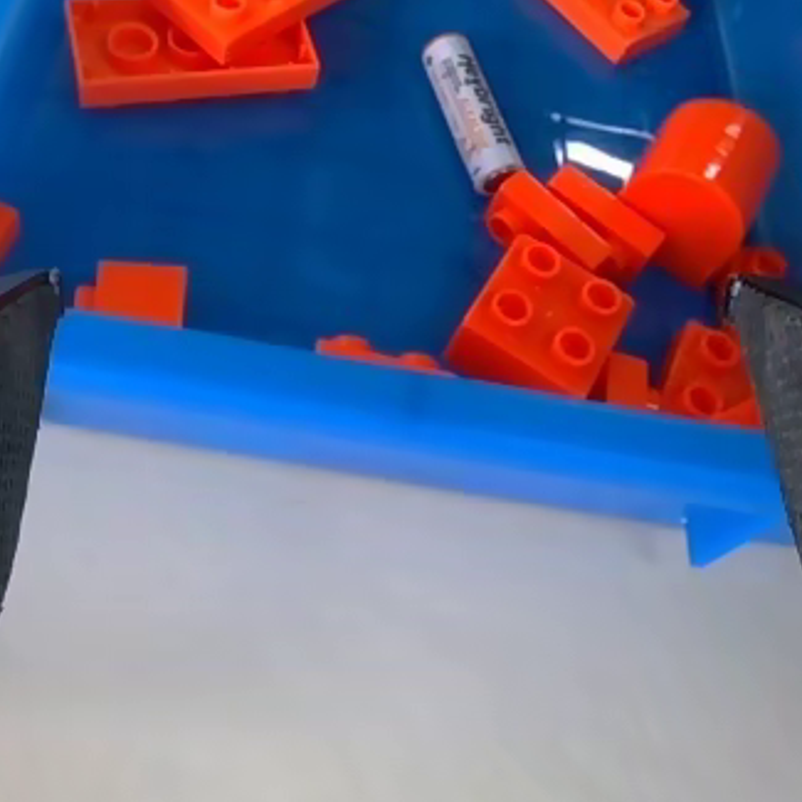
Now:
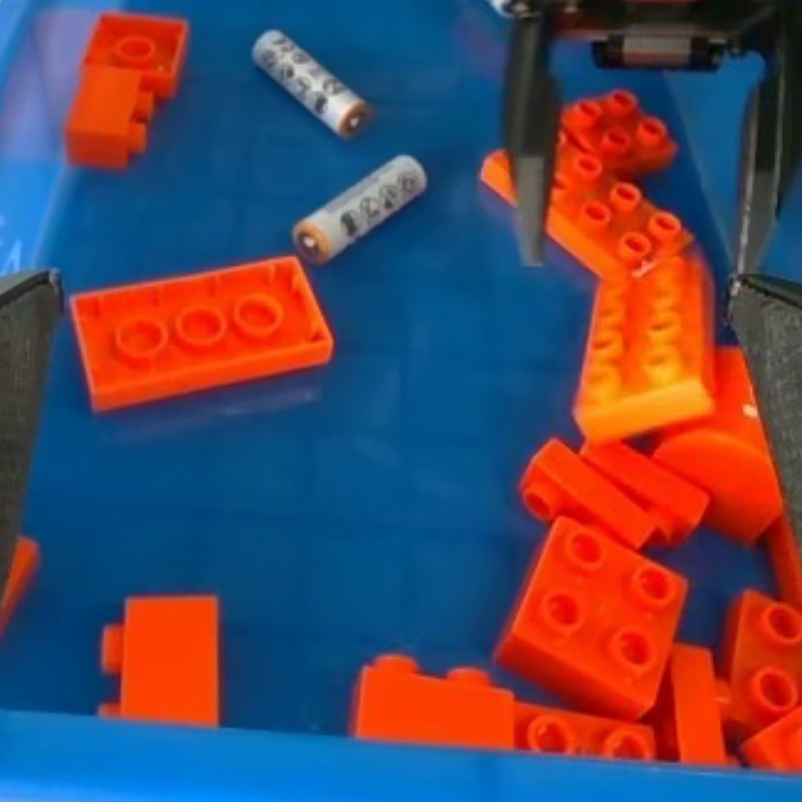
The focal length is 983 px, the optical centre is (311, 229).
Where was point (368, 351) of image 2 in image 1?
[354, 83]
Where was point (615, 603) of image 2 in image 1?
[563, 307]
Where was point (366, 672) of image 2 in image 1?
[321, 343]
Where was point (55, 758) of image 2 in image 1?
hidden
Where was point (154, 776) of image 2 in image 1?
[109, 360]
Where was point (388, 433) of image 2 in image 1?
[365, 155]
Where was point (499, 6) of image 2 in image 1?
out of view
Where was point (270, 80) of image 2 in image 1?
out of view
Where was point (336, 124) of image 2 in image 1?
out of view
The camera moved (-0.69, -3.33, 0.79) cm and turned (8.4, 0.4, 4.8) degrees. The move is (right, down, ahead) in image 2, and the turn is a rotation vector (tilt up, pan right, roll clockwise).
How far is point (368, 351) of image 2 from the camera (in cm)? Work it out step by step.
In image 1: (354, 83)
Lens distortion: small
With the camera's turn undone = (354, 83) rotated by (-8.4, -0.4, -4.8) degrees = (340, 225)
Shift in y = 225 − 351 = -126 px
Pixels from centre = 225 − 229 = -4 px
Depth = (focal length × move down − pixels from centre × move ahead) / shift = (983 × (-3.33) − (-4) × 0.79) / (-126) = (-3273.39 − (-3.16)) / (-126) = -3270.23 / (-126) = 26.0 cm
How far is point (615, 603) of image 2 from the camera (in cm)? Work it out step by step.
In image 1: (563, 307)
Lens distortion: small
With the camera's turn undone = (563, 307) rotated by (-8.4, -0.4, -4.8) degrees = (573, 433)
Shift in y = 433 − 603 = -170 px
Pixels from centre = 433 − 229 = 204 px
Depth = (focal length × move down − pixels from centre × move ahead) / shift = (983 × (-3.33) − 204 × 0.79) / (-170) = (-3273.39 − 161.16) / (-170) = -3434.55 / (-170) = 20.2 cm
